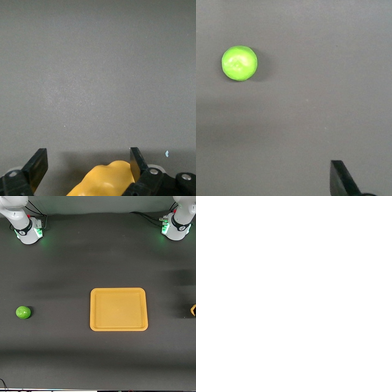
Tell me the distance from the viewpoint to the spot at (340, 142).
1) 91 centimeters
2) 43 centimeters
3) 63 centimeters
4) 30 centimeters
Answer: 3
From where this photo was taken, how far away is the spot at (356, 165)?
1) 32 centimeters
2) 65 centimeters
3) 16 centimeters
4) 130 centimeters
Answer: 2
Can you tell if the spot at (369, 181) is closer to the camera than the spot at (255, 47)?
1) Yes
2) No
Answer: 2
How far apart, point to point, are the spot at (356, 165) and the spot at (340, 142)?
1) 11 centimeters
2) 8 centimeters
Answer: 2
